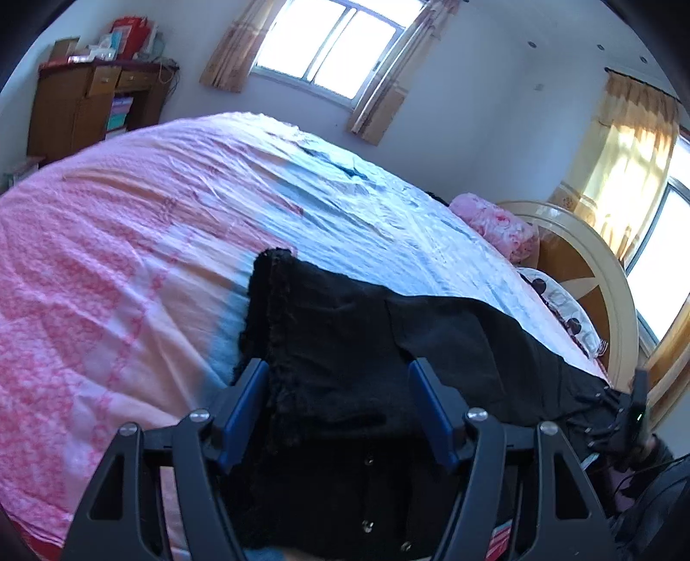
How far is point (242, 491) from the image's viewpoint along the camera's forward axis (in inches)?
3.61

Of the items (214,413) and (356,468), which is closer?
(214,413)

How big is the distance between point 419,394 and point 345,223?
0.332 m

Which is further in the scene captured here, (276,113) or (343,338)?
(276,113)

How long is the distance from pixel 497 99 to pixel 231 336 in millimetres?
3039

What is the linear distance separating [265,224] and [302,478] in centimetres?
23.5

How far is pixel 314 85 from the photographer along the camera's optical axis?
1673mm

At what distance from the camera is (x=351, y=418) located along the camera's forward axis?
0.445 feet

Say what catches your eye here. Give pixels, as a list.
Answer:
- window (332,43)
- wooden headboard (603,276)
- wooden cabinet (82,108)
- bed (108,242)

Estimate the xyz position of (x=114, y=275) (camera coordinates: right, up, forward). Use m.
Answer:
(-0.141, 0.012, 0.123)

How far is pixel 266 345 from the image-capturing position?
149mm

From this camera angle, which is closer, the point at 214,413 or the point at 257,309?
the point at 214,413

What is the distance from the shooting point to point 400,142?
203.6 centimetres

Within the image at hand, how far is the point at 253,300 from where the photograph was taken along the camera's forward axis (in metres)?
0.171

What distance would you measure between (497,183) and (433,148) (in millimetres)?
677

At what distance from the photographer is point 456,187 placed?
2352 millimetres

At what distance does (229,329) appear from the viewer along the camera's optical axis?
15.8 centimetres

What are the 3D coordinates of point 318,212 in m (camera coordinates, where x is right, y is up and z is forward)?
(-0.027, 0.121, 0.373)
